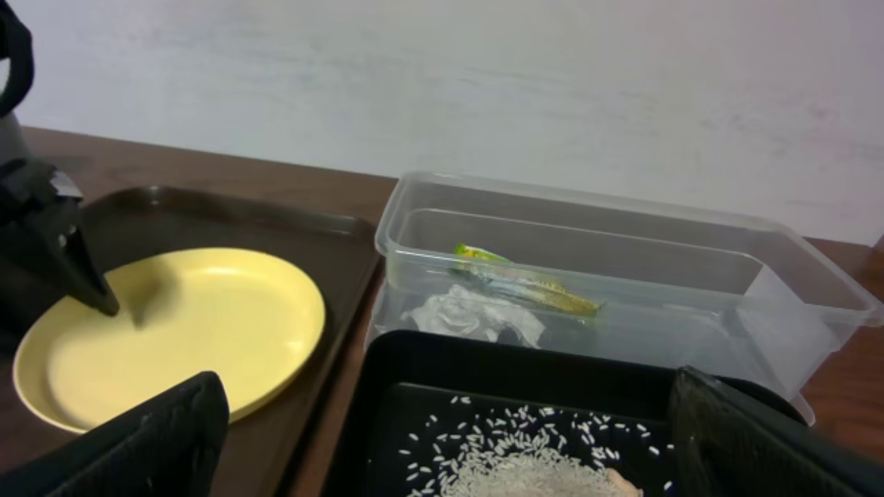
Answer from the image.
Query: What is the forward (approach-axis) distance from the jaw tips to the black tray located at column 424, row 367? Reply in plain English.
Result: Close to 7 in.
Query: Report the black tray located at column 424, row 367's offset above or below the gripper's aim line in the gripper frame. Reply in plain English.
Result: The gripper should go 5 in down.
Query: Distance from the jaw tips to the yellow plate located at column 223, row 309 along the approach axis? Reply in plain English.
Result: It's 9 in.
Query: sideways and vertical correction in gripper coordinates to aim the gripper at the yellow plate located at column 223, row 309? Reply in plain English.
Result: Go 7 in left and 5 in down.
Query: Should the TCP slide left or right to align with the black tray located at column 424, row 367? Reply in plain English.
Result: Left, that's it.
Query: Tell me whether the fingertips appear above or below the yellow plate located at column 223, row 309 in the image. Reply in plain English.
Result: In the image, the fingertips are below the yellow plate located at column 223, row 309.
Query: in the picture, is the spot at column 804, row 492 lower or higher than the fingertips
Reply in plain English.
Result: The spot at column 804, row 492 is lower in the picture.
